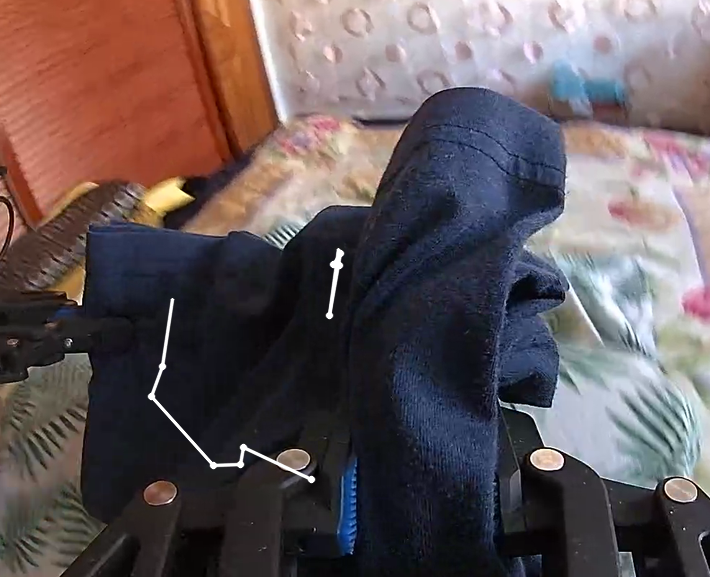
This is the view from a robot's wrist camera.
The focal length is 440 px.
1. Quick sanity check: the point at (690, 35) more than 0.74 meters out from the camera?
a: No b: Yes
b
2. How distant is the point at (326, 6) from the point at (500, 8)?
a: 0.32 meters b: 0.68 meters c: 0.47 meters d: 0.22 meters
b
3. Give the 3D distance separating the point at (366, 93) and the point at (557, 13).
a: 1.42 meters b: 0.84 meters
b
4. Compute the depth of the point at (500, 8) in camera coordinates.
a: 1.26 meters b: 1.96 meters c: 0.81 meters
a
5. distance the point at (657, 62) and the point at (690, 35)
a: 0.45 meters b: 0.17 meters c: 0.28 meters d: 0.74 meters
b
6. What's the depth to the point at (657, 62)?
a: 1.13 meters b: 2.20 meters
a
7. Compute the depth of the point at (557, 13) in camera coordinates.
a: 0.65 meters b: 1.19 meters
b
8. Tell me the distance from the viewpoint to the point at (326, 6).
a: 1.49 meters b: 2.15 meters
a
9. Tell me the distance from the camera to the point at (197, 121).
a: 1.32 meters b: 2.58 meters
a
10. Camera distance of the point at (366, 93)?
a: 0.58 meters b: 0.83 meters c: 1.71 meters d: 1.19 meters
c
